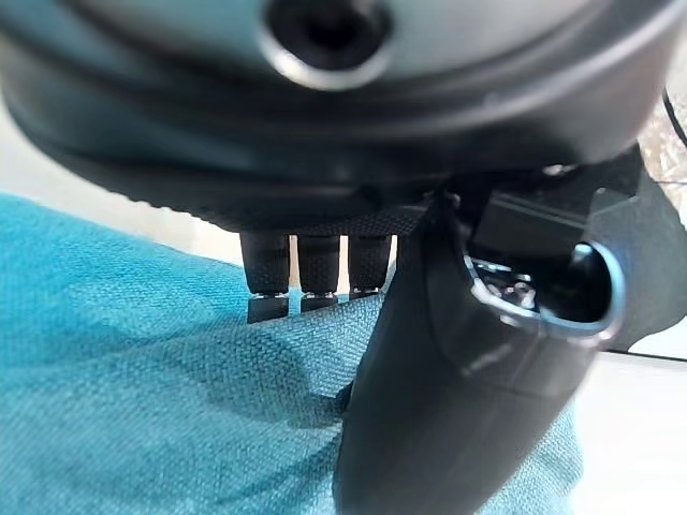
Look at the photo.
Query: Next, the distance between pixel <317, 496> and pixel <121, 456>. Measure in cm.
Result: about 6.2cm
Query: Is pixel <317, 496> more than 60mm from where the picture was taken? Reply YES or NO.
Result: YES
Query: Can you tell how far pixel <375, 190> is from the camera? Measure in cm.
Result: about 6.7cm
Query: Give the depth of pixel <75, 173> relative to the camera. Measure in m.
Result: about 0.066m
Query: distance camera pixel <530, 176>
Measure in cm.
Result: about 6.2cm
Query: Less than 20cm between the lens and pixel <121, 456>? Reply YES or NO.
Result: YES
